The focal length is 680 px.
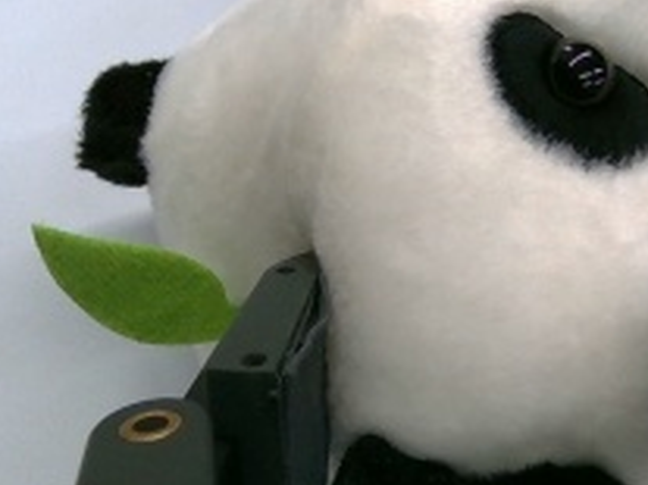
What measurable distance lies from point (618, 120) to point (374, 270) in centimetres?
4.4

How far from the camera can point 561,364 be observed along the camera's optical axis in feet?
0.310

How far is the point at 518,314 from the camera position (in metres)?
0.094

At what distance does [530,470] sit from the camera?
99mm

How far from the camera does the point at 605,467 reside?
0.280 ft

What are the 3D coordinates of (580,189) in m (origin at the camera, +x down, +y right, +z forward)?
(-0.008, 0.038, 0.095)

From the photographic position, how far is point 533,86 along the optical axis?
0.324 feet

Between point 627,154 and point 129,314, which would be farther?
point 129,314

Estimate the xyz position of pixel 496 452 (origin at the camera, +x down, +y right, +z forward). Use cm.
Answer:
(3.2, 2.6, 9.8)

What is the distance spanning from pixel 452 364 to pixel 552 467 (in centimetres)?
2.3

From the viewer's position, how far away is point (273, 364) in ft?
0.235

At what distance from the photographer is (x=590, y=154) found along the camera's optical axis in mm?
97

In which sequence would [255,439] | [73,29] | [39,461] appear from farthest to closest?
[73,29] > [39,461] > [255,439]

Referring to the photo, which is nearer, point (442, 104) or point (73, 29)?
point (442, 104)

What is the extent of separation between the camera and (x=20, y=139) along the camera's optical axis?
0.194 m

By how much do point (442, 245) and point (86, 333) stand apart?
9.9 centimetres

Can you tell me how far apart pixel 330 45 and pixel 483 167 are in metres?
0.031

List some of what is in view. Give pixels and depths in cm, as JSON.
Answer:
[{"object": "panda", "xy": [511, 208], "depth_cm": 9.4}, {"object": "green felt leaf", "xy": [133, 283], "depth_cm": 12.0}]
